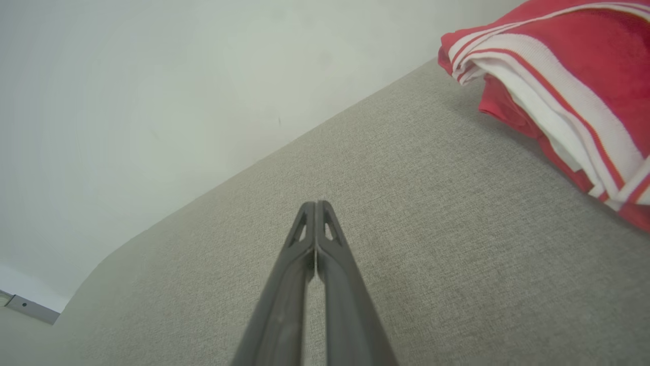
What's the distance to the point at x=494, y=91 from the camera position?
17.9 cm.
What's the distance to the point at x=402, y=187 from the camera position?
21.3 cm.
What's the distance to the point at x=181, y=342 from the camera position?
22.3 cm.
What's the distance to the point at x=586, y=101 from the camera position?
13.7 cm.
What's the distance to the point at x=238, y=299 from the camera position?
22.1 cm.
